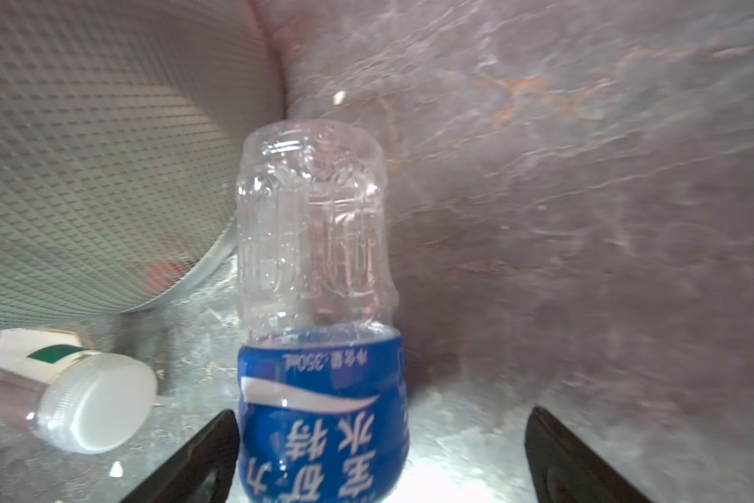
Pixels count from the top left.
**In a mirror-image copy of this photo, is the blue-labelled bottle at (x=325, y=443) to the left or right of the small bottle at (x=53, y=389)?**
left

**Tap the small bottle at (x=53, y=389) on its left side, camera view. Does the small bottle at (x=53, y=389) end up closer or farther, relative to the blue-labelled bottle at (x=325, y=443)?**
closer

